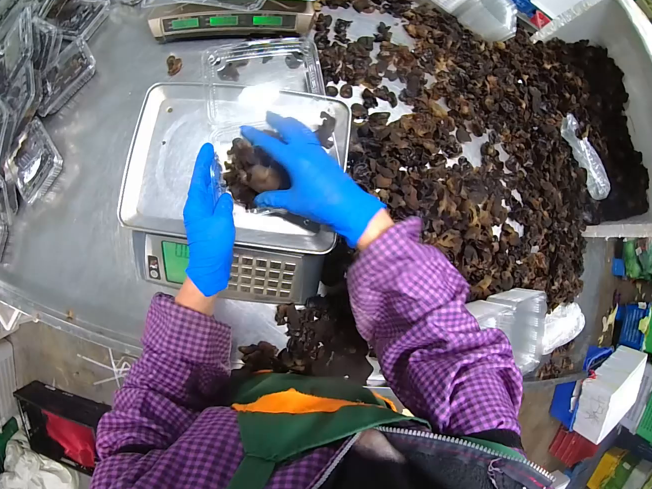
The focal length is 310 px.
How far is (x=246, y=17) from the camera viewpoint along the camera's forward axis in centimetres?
45.4

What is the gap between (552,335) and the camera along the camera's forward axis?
0.588 meters

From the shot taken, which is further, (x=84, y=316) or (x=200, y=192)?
(x=84, y=316)

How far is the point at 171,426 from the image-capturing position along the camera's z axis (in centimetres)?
27.4

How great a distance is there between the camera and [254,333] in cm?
52.4

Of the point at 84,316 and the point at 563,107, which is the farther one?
the point at 563,107

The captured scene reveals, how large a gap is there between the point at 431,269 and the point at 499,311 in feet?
0.826

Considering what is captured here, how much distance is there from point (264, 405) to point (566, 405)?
2.313 m

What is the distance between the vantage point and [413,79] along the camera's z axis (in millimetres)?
564

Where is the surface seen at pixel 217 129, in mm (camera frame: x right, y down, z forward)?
(-159, -171, 411)

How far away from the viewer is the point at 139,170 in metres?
0.395

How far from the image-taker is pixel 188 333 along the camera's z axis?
1.009 feet

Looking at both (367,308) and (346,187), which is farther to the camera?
(367,308)

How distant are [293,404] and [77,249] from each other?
533mm

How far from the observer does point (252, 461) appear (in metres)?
0.185

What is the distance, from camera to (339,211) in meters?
0.320

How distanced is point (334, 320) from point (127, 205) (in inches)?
15.58

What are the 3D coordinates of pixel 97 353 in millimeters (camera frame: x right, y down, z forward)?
(-1133, 545, 1145)

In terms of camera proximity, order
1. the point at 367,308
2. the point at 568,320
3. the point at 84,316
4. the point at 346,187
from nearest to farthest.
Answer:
1. the point at 346,187
2. the point at 367,308
3. the point at 84,316
4. the point at 568,320

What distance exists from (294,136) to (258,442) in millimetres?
317

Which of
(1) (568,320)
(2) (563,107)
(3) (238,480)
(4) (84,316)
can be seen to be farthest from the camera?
(1) (568,320)

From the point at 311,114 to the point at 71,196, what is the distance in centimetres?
51.3

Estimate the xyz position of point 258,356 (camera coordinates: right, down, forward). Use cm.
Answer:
(-11.6, 19.5, 50.2)
